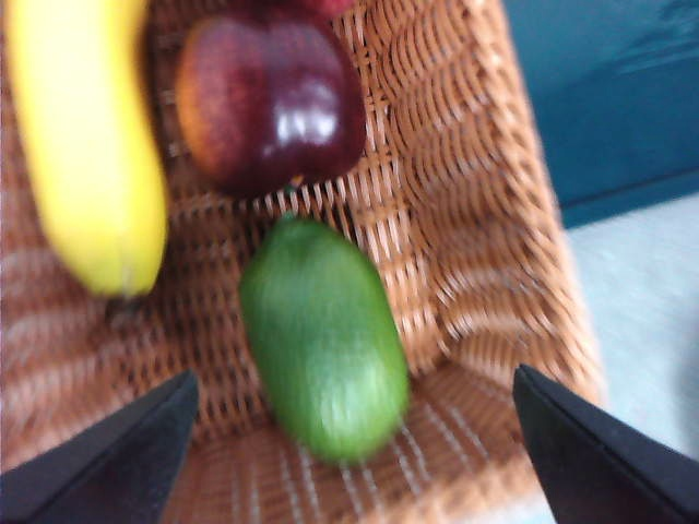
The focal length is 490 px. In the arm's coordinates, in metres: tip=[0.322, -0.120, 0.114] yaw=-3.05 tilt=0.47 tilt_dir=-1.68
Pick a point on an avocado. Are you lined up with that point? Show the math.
Avocado: at (324, 337)
Going straight down, the gripper lands at: (351, 367)
Gap right in the image ≈ -0.008 m
Gap up in the image ≈ 0.010 m
Image right, in the arm's axes = (cos(yaw), sin(yaw)) = (cos(-3.05), sin(-3.05)) = (-0.996, -0.091)
Image up, in the arm's axes = (-sin(yaw), cos(yaw)) = (0.091, -0.996)
Move = gap right × image right + gap up × image up = -0.008 × (-0.996, -0.091) + 0.010 × (0.091, -0.996) = (0.009, -0.009) m
Target = tip + move = (0.322, -0.120) + (0.009, -0.009) = (0.331, -0.129) m
Distance to move = √(0.009² + (-0.009)²) = 0.013 m
Lined up (within 0.02 m)? 0.013 < 0.02, so yes
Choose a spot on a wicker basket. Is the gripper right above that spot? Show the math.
Wicker basket: at (459, 197)
Going straight down, the gripper lands at: (351, 367)
Gap right in the image ≈ 0.045 m
Gap up in the image ≈ 0.061 m
Image right, in the arm's axes = (cos(yaw), sin(yaw)) = (cos(-3.05), sin(-3.05)) = (-0.996, -0.091)
Image up, in the arm's axes = (-sin(yaw), cos(yaw)) = (0.091, -0.996)
Move = gap right × image right + gap up × image up = 0.045 × (-0.996, -0.091) + 0.061 × (0.091, -0.996) = (-0.039, -0.065) m
Target = tip + move = (0.322, -0.120) + (-0.039, -0.065) = (0.283, -0.185) m
Distance to move = √((-0.039)² + (-0.065)²) = 0.076 m
Lined up (within 0.02 m)? 0.076 ≥ 0.02, so no
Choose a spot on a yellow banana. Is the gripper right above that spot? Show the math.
Yellow banana: at (82, 142)
Going straight down, the gripper lands at: (351, 367)
Gap right in the image ≈ -0.087 m
Gap up in the image ≈ 0.073 m
Image right, in the arm's axes = (cos(yaw), sin(yaw)) = (cos(-3.05), sin(-3.05)) = (-0.996, -0.091)
Image up, in the arm's axes = (-sin(yaw), cos(yaw)) = (0.091, -0.996)
Move = gap right × image right + gap up × image up = -0.087 × (-0.996, -0.091) + 0.073 × (0.091, -0.996) = (0.093, -0.065) m
Target = tip + move = (0.322, -0.120) + (0.093, -0.065) = (0.415, -0.185) m
Distance to move = √(0.093² + (-0.065)²) = 0.113 m
Lined up (within 0.02 m)? 0.113 ≥ 0.02, so no
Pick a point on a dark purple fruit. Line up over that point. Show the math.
Dark purple fruit: at (273, 104)
Going straight down, the gripper lands at: (351, 367)
Gap right in the image ≈ -0.024 m
Gap up in the image ≈ 0.083 m
Image right, in the arm's axes = (cos(yaw), sin(yaw)) = (cos(-3.05), sin(-3.05)) = (-0.996, -0.091)
Image up, in the arm's axes = (-sin(yaw), cos(yaw)) = (0.091, -0.996)
Move = gap right × image right + gap up × image up = -0.024 × (-0.996, -0.091) + 0.083 × (0.091, -0.996) = (0.031, -0.080) m
Target = tip + move = (0.322, -0.120) + (0.031, -0.080) = (0.353, -0.200) m
Distance to move = √(0.031² + (-0.080)²) = 0.086 m
Lined up before the move (within 0.02 m)? 0.086 ≥ 0.02, so no
